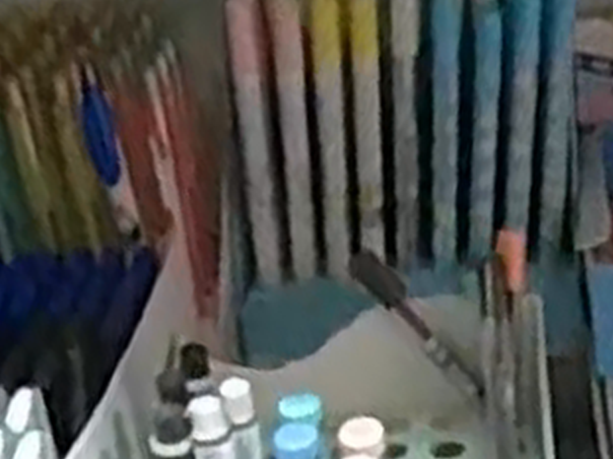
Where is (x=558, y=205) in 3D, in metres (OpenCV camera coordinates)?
(0.105, -0.010, 0.600)

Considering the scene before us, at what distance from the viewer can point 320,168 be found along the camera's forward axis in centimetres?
59.6

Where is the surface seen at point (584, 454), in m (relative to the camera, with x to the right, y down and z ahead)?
(0.103, 0.083, 0.530)

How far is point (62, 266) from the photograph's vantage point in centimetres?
56.3

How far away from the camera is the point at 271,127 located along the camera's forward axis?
1.927 ft

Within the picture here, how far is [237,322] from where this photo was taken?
61.8 cm

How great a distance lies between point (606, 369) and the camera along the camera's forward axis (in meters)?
0.561

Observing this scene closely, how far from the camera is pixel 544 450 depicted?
50.0 cm

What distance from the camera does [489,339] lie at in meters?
0.514

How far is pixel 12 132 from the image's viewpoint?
0.587 meters

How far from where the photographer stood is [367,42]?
0.566m
